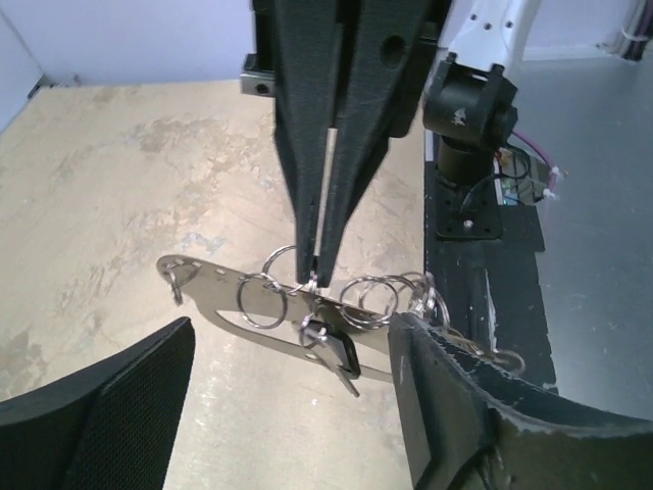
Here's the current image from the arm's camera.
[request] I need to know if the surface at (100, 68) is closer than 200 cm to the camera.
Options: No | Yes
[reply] Yes
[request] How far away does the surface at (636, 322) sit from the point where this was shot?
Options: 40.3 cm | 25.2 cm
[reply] 40.3 cm
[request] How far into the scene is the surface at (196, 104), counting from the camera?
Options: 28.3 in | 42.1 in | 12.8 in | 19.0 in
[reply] 28.3 in
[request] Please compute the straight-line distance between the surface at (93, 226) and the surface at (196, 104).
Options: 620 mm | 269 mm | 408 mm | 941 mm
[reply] 269 mm
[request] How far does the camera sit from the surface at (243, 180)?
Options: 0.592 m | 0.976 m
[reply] 0.592 m
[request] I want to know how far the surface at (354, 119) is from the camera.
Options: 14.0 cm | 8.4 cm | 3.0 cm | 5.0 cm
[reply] 14.0 cm
